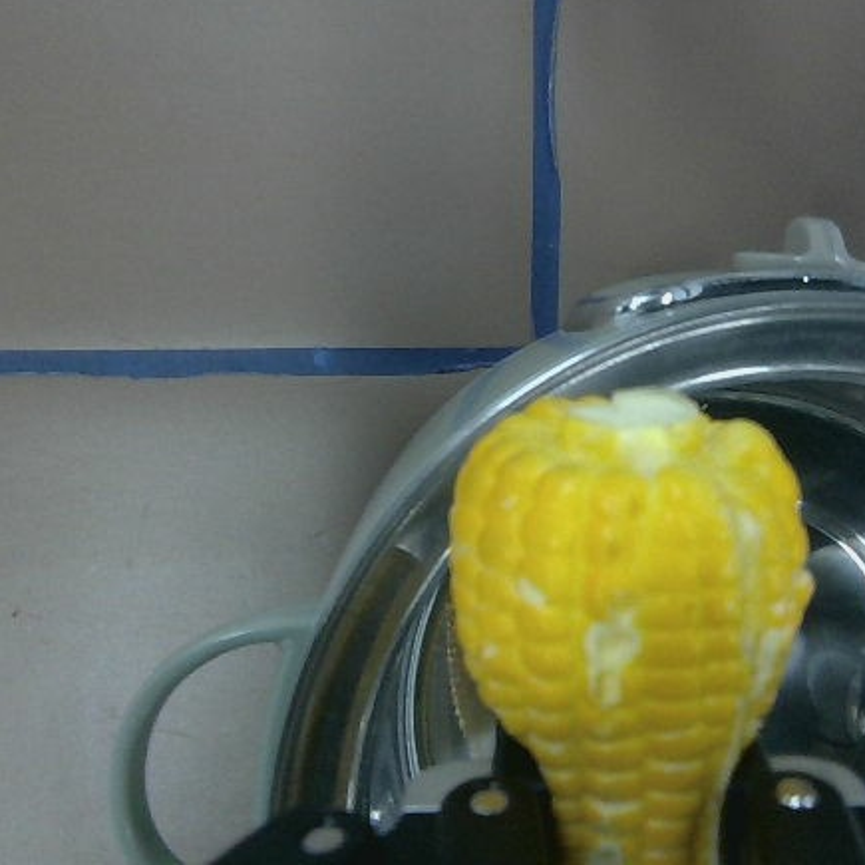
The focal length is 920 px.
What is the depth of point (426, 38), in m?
0.31
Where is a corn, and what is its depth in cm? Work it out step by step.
Location: (631, 581)
Edges: (456, 627), (798, 627)
Size in pixels = 798 - 456 = 342 px
Actual size ≈ 4.7 cm
Depth = focal length · actual size / size in pixels = 920 · 4.7 / 342 = 12.6 cm
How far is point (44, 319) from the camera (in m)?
0.31
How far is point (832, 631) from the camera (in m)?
0.28
